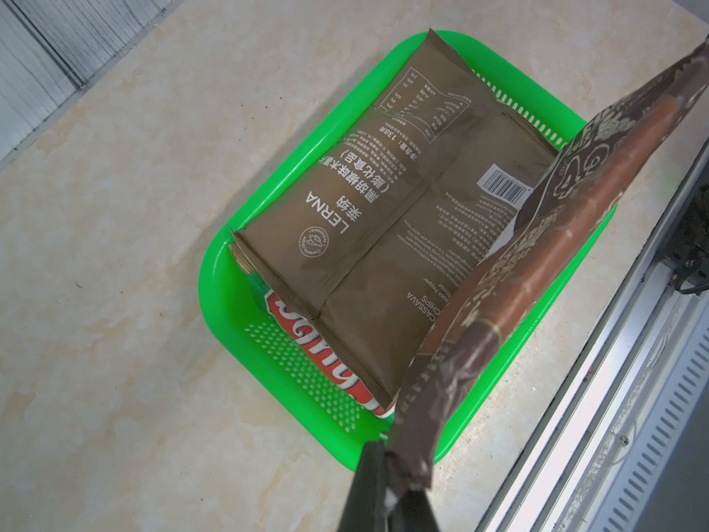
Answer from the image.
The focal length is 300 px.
foreground pick, the spot at pixel (x=538, y=366) vs the olive-brown LERNA bag at pixel (x=402, y=207):
olive-brown LERNA bag at pixel (x=402, y=207)
sensor-to-spot at pixel (x=398, y=330) distance (cm):
22
the red bag at pixel (x=309, y=341) depth (cm):
25
the spot at pixel (x=70, y=447) vs the basket at pixel (x=226, y=295) closest:
basket at pixel (x=226, y=295)
Euclidean the red bag at pixel (x=309, y=341)–the basket at pixel (x=226, y=295) (cm):
9
the spot at pixel (x=247, y=456)-the spot at pixel (x=655, y=43) closer to camera:
spot at pixel (x=247, y=456)
